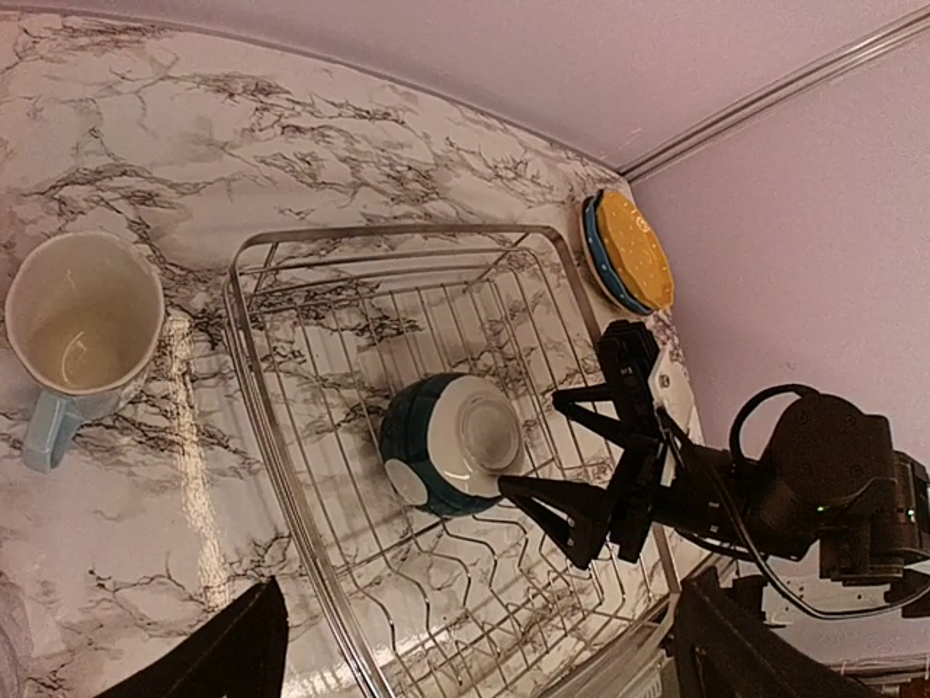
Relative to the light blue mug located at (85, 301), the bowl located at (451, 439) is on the right in the image.
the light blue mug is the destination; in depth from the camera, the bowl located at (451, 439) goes closer
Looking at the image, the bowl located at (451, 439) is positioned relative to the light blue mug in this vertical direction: down.
